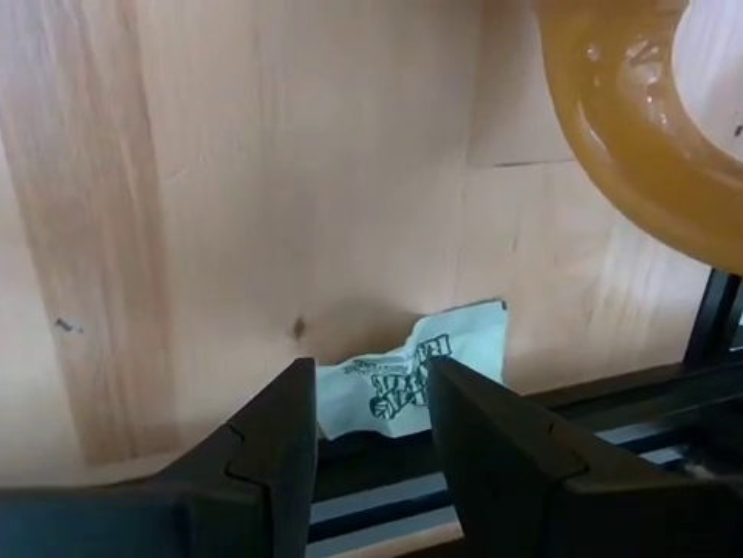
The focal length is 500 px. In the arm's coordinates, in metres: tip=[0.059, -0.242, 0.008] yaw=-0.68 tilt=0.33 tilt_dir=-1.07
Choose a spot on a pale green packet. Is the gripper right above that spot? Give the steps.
Pale green packet: pixel (369, 388)
Spot straight below the gripper: (331, 314)
Offset right in the picture ≈ 0.009 m
Offset up in the picture ≈ -0.020 m
Picture right, in the arm's axes = (cos(yaw), sin(yaw)) = (cos(-0.68), sin(-0.68)) = (0.778, -0.629)
Picture up, in the arm's axes = (-sin(yaw), cos(yaw)) = (0.629, 0.778)
Move = offset right * picture right + offset up * picture up = 0.009 * (0.778, -0.629) + (-0.020) * (0.629, 0.778) = (-0.006, -0.021) m
New position = tip + move = (0.059, -0.242) + (-0.006, -0.021) = (0.053, -0.263) m
Distance to move = sqrt((-0.006)^2 + (-0.021)^2) = 0.022 m
Lined up (within 0.02 m)? 0.022 >= 0.02, so no
